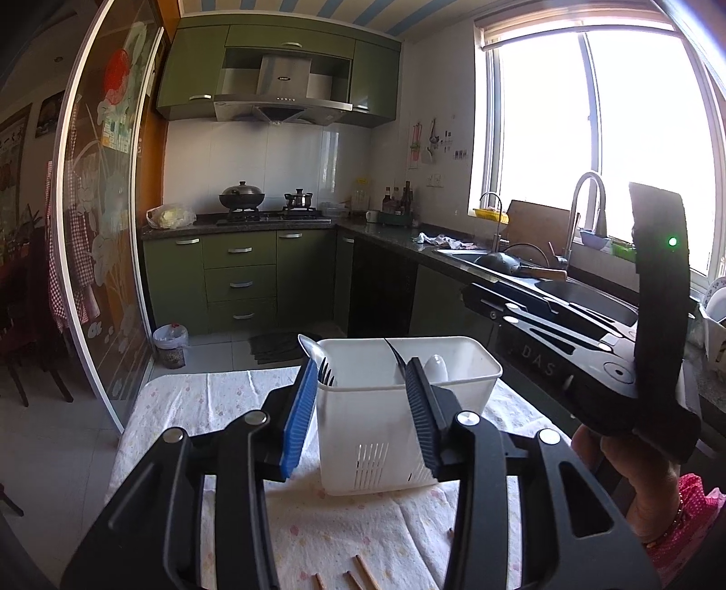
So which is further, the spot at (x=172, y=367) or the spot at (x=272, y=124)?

spot at (x=272, y=124)

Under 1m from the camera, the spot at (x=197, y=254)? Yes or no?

no

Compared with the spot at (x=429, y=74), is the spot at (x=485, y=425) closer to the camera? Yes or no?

yes

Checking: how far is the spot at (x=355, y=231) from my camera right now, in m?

1.54

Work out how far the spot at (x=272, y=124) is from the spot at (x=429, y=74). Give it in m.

1.25

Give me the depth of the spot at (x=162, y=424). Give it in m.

0.27

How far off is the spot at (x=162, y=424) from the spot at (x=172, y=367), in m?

1.47

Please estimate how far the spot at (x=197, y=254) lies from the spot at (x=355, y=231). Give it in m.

0.97

